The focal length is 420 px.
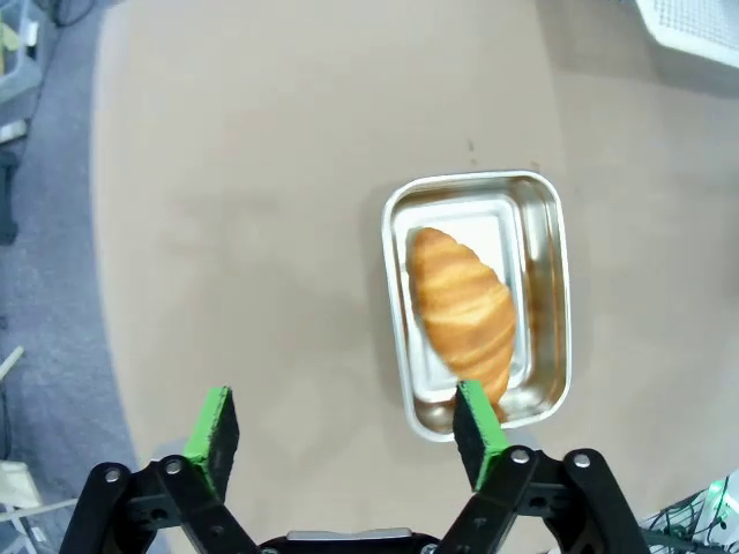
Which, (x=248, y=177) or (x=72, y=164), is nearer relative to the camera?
(x=248, y=177)

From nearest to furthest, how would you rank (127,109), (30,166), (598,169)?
(127,109) → (598,169) → (30,166)

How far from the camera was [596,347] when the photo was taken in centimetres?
34.3

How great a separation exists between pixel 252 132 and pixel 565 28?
29.6 centimetres

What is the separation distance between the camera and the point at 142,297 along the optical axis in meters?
0.320

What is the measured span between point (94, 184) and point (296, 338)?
0.223 metres

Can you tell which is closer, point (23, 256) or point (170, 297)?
point (170, 297)

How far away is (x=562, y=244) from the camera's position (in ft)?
0.905

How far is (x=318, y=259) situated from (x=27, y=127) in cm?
157.5

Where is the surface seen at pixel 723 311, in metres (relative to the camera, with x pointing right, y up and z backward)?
(0.411, -0.029, -0.348)

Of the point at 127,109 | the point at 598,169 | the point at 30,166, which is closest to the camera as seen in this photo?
the point at 127,109

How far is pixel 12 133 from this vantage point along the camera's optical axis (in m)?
1.100

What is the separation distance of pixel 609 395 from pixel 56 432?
180.4 centimetres

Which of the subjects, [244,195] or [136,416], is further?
[136,416]

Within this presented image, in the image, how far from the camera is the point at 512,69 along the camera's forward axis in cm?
30.6

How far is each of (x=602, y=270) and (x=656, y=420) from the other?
194mm

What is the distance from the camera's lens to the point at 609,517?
72 mm

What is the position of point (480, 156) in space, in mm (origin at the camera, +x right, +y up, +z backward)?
(96, 104, -316)

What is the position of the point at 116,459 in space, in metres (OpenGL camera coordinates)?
(-0.927, -0.659, -1.306)

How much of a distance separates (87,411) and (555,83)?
1661mm

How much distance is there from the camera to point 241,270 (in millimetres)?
321

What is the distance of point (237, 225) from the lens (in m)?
0.315

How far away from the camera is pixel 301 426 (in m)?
0.342
